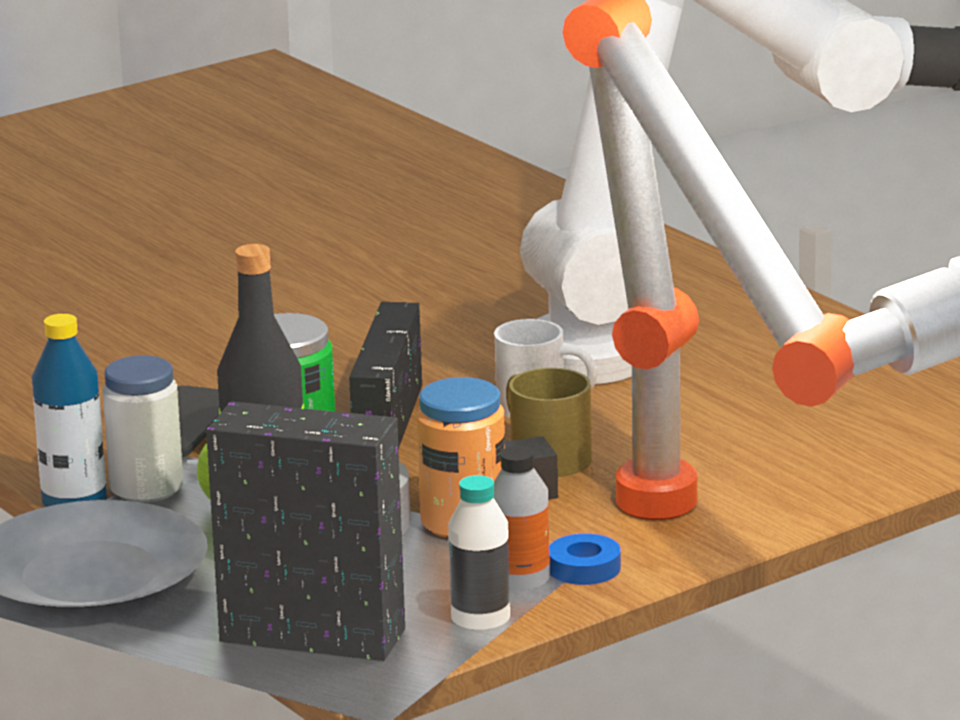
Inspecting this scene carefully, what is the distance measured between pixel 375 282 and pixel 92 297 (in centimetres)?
30.6

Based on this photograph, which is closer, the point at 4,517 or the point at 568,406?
the point at 568,406

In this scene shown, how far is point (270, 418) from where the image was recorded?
311.7 centimetres

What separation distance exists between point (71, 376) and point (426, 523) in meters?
0.359

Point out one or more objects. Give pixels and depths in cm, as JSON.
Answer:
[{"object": "jar", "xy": [142, 429], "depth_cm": 340.8}, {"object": "plate", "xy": [96, 553], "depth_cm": 333.9}]

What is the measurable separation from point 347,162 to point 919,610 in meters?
1.317

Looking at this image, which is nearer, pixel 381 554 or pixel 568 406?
pixel 381 554

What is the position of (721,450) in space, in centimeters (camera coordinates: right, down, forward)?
(23.4, 8.8, 351.9)

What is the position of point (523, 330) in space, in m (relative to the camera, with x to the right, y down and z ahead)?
(0.044, -0.030, 3.627)

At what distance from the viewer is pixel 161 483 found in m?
3.436

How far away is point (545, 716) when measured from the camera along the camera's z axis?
4.907 meters

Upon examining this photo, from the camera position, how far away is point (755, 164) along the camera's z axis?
6831 mm

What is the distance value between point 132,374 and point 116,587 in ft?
0.766

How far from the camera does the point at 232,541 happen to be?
3.137 m

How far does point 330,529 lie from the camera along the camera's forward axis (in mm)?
3104

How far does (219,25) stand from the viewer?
603.5 cm

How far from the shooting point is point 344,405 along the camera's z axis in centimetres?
364.0

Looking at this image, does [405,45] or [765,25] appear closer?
[765,25]
